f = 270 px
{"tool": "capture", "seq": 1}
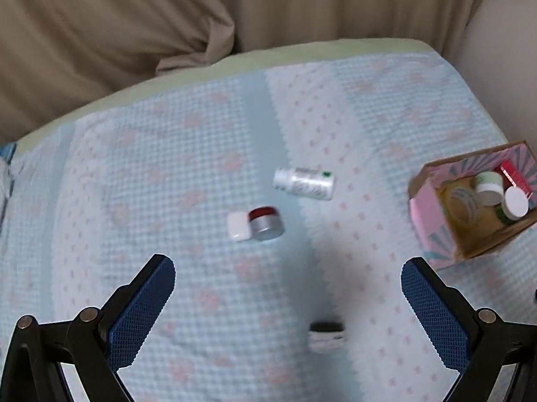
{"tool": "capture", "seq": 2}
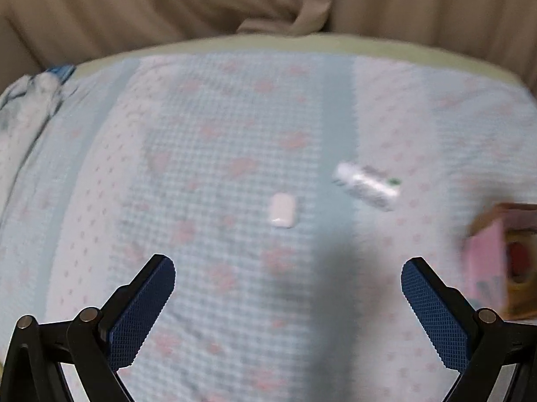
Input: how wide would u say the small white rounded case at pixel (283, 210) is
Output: 4.5 centimetres
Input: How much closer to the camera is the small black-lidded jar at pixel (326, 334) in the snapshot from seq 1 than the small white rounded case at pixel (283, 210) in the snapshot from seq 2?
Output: 8.8 centimetres
